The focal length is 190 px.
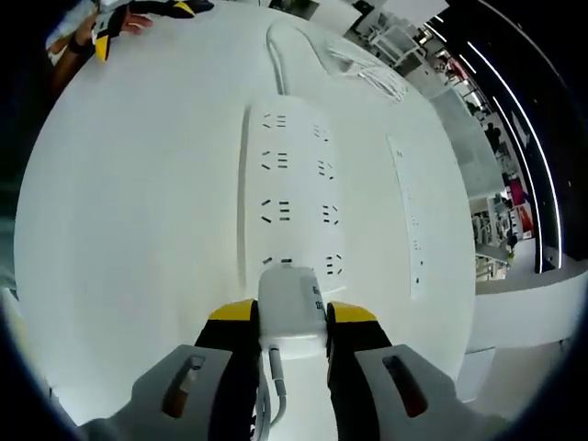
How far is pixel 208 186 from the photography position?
0.514 feet

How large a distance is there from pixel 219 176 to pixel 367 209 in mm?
180

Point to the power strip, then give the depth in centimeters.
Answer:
[295, 188], 16.0 centimeters

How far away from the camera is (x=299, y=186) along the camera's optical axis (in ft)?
0.532

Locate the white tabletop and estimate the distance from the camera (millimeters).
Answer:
[129, 230], 118 millimeters

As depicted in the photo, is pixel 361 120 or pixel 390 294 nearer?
pixel 390 294

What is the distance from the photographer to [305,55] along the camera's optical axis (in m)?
0.268

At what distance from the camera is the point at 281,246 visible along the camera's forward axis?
145mm

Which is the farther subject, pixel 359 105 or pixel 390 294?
pixel 359 105

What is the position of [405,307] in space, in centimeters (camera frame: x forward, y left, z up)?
(24.2, -17.3, -13.5)

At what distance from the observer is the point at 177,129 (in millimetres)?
151

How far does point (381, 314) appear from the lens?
0.216 meters

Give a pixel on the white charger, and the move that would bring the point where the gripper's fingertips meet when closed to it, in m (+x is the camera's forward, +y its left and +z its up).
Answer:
[292,308], offset (-0.033, 0.012, 0.009)

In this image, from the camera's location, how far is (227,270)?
15.1 centimetres

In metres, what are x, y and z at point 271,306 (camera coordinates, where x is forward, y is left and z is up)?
(0.095, 0.012, -0.045)

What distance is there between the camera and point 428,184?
35.4 centimetres

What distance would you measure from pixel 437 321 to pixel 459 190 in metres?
0.491

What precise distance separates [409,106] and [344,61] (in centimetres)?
28.6

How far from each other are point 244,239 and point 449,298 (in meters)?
0.494

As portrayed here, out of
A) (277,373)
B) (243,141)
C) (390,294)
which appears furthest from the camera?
(390,294)
